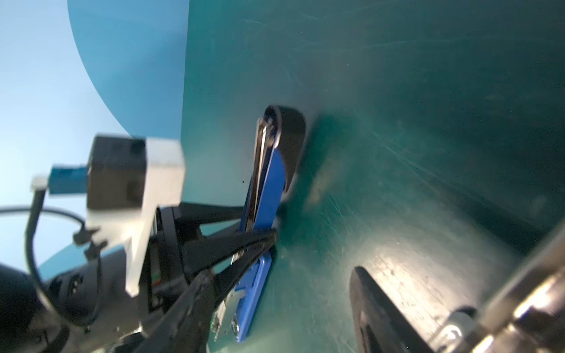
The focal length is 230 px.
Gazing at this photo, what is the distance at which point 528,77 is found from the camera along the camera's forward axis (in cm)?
8.4

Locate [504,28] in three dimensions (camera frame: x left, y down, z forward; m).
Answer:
(-0.088, -0.055, 0.087)

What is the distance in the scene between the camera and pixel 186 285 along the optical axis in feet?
0.491

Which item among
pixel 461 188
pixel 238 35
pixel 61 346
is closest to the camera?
pixel 461 188

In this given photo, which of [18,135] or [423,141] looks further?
[18,135]

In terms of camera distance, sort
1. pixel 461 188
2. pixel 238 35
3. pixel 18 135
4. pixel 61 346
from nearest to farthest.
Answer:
1. pixel 461 188
2. pixel 61 346
3. pixel 238 35
4. pixel 18 135

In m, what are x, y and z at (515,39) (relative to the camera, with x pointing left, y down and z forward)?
(-0.090, -0.049, 0.085)

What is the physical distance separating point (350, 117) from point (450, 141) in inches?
2.28

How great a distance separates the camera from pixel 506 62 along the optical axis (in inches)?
3.48

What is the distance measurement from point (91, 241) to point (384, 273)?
183 mm

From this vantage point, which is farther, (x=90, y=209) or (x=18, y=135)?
(x=18, y=135)

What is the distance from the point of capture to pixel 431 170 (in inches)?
4.52

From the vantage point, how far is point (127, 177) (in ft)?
0.339

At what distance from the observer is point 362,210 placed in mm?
149

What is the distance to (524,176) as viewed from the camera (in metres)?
0.090

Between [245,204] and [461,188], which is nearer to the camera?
[461,188]

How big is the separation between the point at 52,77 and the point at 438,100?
0.622 metres

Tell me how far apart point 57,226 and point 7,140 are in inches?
8.45

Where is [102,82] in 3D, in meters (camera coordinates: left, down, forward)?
(0.383, -0.187, 0.457)

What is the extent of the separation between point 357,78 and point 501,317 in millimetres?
120

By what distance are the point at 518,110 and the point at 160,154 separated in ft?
0.498

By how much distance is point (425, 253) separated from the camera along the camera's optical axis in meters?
0.122

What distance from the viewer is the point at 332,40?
0.506ft
